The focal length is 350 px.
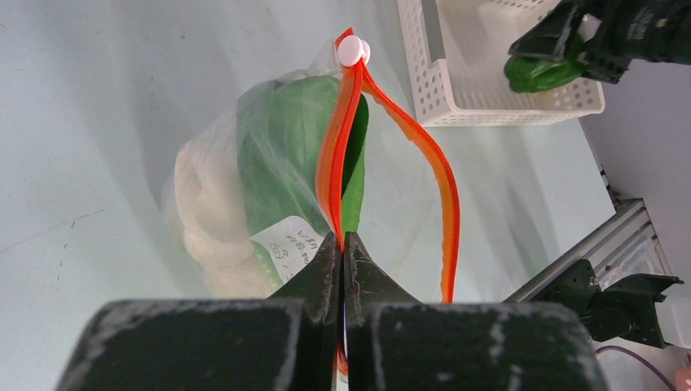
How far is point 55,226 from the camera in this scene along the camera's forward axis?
0.999 feet

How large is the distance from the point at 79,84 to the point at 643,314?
0.64m

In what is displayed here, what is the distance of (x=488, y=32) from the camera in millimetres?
552

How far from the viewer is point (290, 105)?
167mm

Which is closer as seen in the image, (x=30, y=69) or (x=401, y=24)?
(x=30, y=69)

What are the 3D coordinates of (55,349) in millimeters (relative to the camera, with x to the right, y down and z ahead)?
(-247, 130, 294)

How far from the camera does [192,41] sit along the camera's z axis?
0.37 m

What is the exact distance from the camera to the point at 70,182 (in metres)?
0.31

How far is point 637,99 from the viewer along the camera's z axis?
0.60 metres

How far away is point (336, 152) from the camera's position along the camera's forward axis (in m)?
0.14

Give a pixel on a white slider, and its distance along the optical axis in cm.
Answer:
(353, 51), 15.8 cm

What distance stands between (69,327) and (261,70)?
12.18 inches

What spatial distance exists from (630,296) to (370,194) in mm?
329

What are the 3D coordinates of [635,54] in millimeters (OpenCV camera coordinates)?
(298, -146, 360)

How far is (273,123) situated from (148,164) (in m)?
0.23

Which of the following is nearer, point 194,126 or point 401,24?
point 194,126

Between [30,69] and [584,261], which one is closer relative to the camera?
[30,69]

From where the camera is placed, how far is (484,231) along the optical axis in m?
0.50
